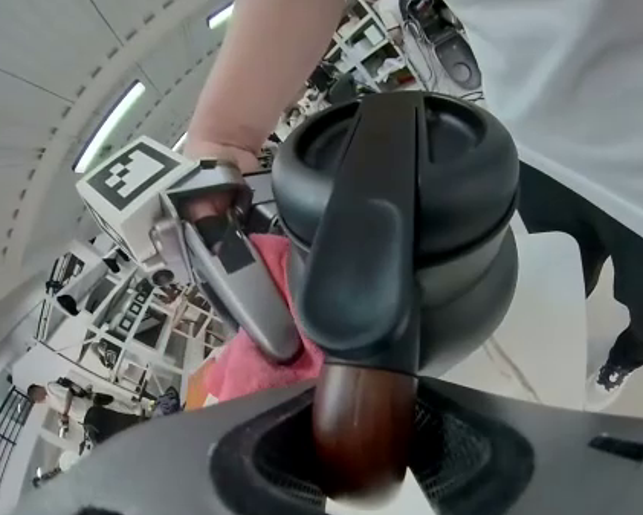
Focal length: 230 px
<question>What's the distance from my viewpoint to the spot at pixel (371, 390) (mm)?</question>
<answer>58 mm, roughly.</answer>
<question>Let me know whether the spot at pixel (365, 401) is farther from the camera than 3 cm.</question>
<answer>yes</answer>
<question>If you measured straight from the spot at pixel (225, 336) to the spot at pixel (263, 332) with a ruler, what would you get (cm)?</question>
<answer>Around 302.5 cm, point to point.</answer>
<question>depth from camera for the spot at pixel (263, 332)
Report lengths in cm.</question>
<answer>The camera is 12.9 cm from the spot at pixel (263, 332).</answer>
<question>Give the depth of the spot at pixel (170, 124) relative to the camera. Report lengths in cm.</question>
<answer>Around 417.5 cm.</answer>
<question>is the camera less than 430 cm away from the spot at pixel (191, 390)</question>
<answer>yes</answer>
